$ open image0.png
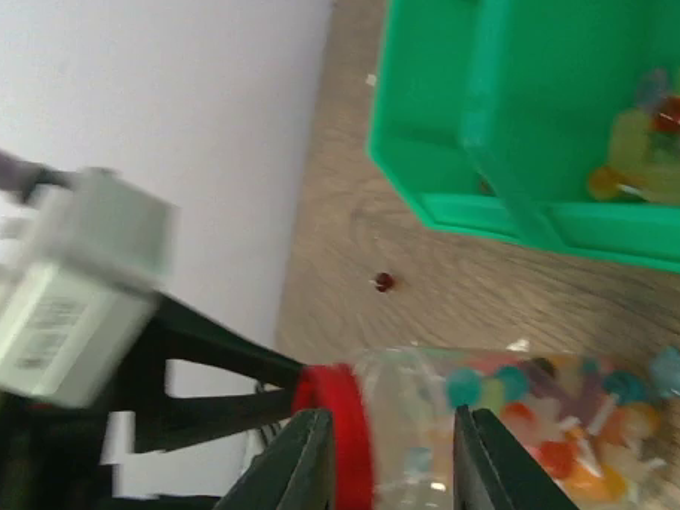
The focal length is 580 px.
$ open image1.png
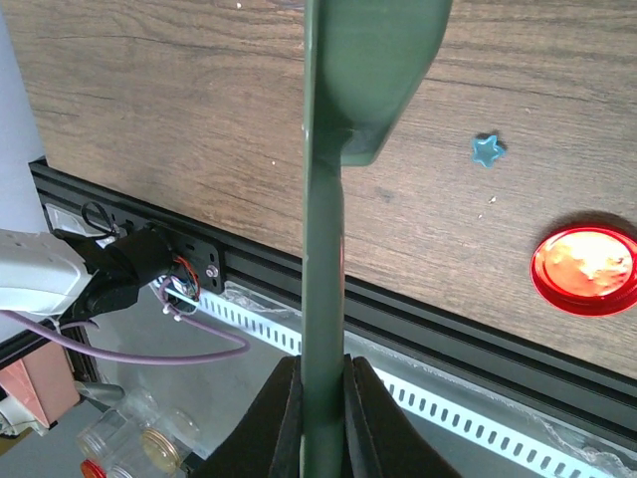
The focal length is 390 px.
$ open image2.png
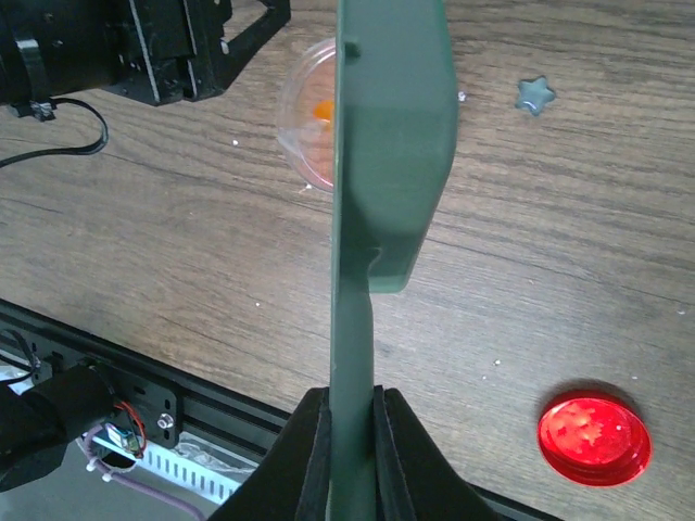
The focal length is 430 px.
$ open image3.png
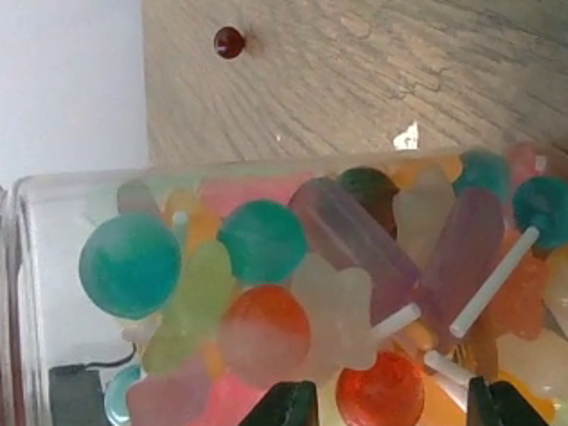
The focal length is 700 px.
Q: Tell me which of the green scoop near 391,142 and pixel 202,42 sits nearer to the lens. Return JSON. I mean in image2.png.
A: {"result": "green scoop near 391,142"}
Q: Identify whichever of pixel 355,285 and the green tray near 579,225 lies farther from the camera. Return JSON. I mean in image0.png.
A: {"result": "pixel 355,285"}
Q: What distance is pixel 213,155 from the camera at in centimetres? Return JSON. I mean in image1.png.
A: {"result_cm": 39.5}
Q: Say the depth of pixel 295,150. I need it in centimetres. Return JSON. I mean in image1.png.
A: {"result_cm": 34.1}
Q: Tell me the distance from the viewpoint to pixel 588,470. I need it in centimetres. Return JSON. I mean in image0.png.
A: {"result_cm": 21.0}
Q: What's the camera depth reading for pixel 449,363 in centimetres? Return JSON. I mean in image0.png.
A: {"result_cm": 21.3}
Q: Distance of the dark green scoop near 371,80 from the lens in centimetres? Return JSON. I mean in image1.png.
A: {"result_cm": 8.3}
